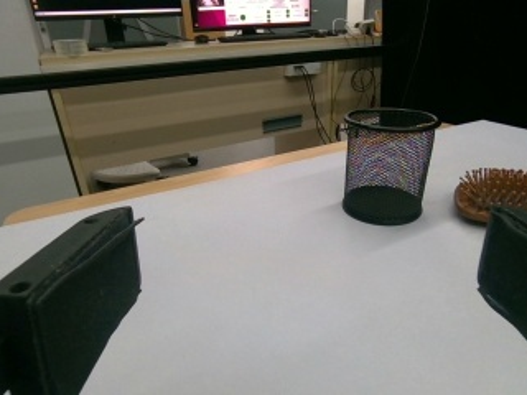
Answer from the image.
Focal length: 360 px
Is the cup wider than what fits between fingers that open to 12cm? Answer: no
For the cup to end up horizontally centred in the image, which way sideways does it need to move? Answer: left
